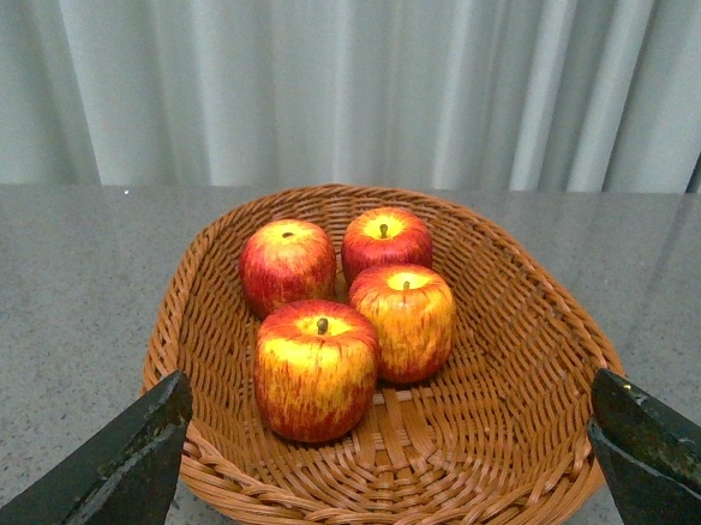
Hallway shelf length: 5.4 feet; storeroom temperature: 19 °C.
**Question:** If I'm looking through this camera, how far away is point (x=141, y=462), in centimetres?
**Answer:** Its depth is about 7.6 cm.

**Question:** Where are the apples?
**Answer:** The apples are in the wicker basket.

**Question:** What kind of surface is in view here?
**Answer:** A grey speckled surface

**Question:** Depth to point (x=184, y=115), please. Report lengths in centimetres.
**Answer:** Its depth is about 64.4 cm.

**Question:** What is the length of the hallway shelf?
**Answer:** 5.4 feet

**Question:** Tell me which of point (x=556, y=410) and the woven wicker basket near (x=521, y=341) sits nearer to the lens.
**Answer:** Pretty sure it's point (x=556, y=410).

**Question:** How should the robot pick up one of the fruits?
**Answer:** Grip it gently around its sides

